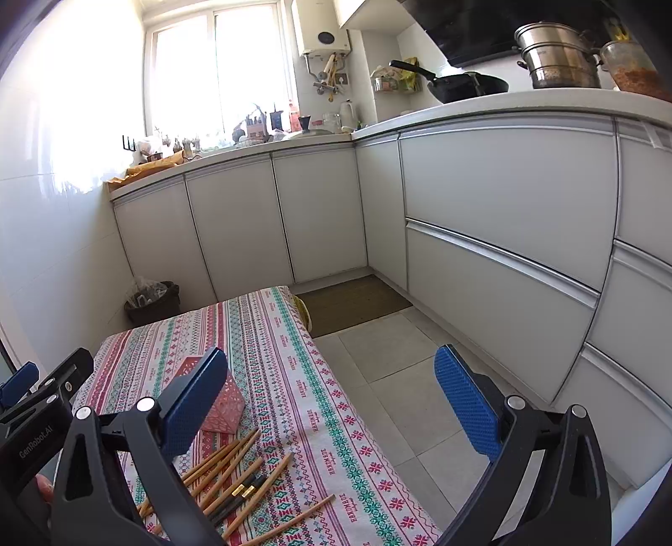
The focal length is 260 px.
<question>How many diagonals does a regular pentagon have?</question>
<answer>A regular pentagon has five diagonals.</answer>
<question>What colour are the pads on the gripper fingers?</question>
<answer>Blue</answer>
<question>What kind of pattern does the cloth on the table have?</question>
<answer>It has stripes of small decorative motifs and lettering running along it.</answer>
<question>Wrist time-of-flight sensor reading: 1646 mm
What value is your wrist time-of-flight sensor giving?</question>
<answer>The wrist time-of-flight sensor is giving 1646 mm.</answer>
<question>Distance of the holder @ x=225, y=410 from the lens? Roughly is fine. Reply in plain English.</question>
<answer>From the lens, the holder @ x=225, y=410 is about 0.31 metres away.</answer>
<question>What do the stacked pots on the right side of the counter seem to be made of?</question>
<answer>They seem to be made of shiny stainless steel.</answer>
